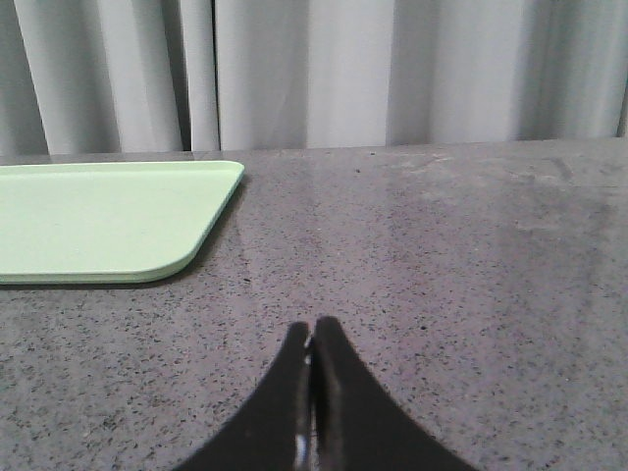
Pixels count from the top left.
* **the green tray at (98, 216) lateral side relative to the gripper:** Left
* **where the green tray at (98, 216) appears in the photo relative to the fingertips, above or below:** Above
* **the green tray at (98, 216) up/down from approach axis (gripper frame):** 78 mm down
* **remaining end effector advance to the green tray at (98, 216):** 318 mm
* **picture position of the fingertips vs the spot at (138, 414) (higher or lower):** Higher
